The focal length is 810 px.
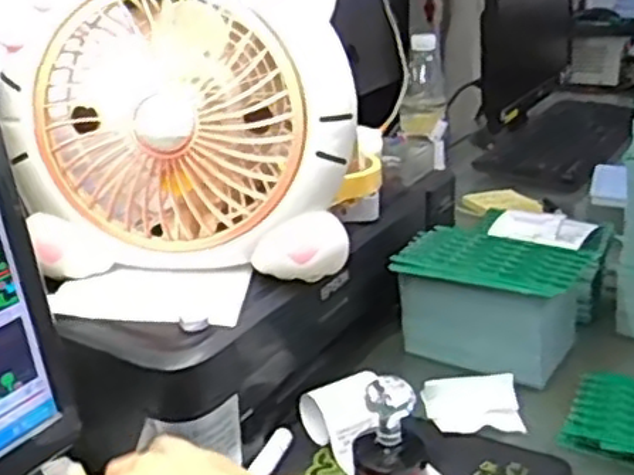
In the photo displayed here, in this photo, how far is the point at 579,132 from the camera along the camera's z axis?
1346mm

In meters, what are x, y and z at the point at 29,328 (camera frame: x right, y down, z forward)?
(-0.184, 0.058, 0.515)

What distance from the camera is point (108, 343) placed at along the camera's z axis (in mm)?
549

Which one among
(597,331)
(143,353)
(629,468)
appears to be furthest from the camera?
(597,331)

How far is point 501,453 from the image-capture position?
627mm

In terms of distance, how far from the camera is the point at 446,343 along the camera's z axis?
75.2 centimetres

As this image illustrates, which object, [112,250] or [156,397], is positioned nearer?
[156,397]

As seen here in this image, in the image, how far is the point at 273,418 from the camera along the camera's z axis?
0.64 m

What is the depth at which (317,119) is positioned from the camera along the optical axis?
1.898 feet

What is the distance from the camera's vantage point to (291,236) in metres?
0.61

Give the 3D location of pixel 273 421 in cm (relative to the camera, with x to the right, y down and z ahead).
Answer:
(-3.5, 14.3, 64.2)

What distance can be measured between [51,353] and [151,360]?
0.212 ft

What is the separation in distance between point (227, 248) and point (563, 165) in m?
0.78

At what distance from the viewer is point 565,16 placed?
4.865ft

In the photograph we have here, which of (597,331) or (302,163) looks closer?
(302,163)

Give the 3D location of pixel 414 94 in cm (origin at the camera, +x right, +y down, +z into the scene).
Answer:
(13.8, -20.5, 115.5)

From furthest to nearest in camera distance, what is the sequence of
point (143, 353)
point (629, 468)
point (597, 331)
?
point (597, 331) → point (629, 468) → point (143, 353)

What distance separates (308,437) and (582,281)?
317 mm

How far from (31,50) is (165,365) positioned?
0.25 meters

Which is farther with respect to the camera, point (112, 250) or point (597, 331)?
point (597, 331)

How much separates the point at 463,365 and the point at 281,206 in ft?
0.83

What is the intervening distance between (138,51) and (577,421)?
1.473 feet

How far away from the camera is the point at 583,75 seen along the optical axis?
168.8cm
